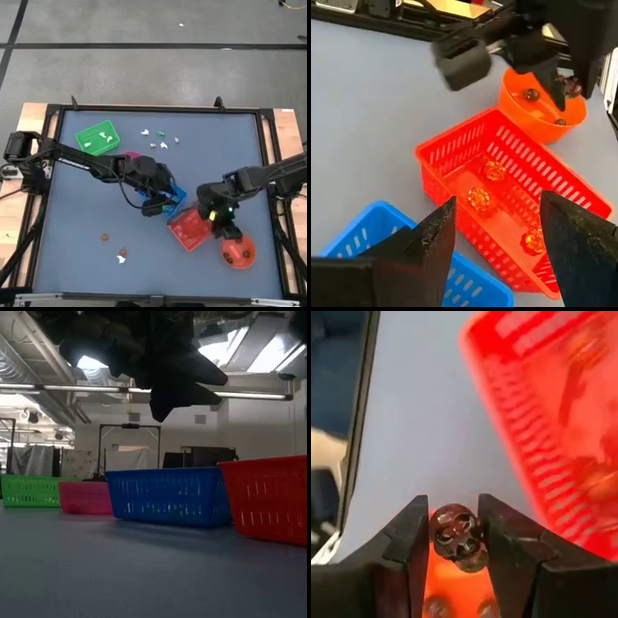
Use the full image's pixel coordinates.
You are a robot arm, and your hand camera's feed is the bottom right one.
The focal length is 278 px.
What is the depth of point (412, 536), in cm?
7.0
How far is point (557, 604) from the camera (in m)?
0.05
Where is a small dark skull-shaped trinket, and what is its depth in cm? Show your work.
Position in the image: (459, 537)
Endpoints: (448, 505), (466, 572)
Size in the image = sqrt((466 - 448)^2 + (572 - 505)^2) = 69 px
Physical size: about 2.3 cm
Distance from the camera = focal length * physical size / size in the image = 278 * 2.3 / 69 = 9.3 cm
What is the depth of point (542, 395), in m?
0.18
